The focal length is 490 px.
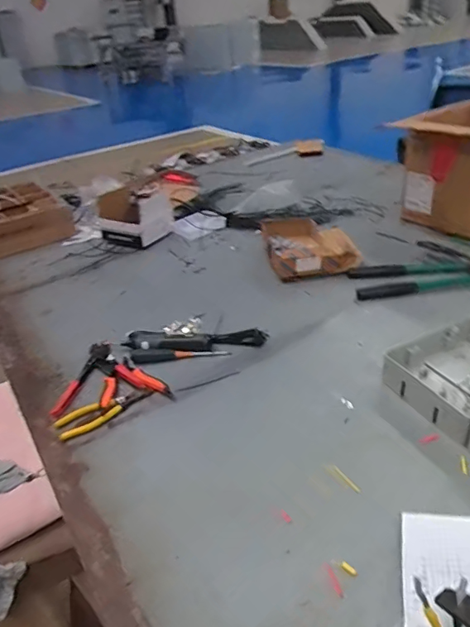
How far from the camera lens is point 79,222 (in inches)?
57.92

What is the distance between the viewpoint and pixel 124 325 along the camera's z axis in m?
1.134

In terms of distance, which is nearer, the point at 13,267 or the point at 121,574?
the point at 121,574

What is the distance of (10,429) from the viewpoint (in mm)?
1051

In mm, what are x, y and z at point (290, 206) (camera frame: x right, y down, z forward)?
(162, -315, 1432)

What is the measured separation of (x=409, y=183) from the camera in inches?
49.84

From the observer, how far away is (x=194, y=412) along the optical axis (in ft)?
2.553

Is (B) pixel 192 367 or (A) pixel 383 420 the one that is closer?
(A) pixel 383 420

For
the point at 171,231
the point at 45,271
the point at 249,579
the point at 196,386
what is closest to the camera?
the point at 249,579

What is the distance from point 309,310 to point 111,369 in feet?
1.393

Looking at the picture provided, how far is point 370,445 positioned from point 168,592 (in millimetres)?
340

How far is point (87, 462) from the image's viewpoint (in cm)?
71.4

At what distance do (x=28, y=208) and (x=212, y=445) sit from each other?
0.944 metres

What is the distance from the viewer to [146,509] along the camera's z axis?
0.642 metres

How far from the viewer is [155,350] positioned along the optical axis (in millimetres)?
906

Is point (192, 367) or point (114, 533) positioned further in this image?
point (192, 367)

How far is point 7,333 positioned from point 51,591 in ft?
1.670

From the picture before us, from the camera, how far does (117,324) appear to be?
113.3 cm

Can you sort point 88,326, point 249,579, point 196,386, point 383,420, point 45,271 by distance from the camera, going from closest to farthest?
1. point 249,579
2. point 383,420
3. point 196,386
4. point 88,326
5. point 45,271

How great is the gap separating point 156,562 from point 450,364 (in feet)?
1.866

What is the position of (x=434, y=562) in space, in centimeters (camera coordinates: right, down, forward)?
(21.7, 27.1, 53.0)

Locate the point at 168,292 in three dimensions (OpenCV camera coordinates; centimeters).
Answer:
(-16.0, -5.1, 116.9)

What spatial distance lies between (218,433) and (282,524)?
17.0 centimetres
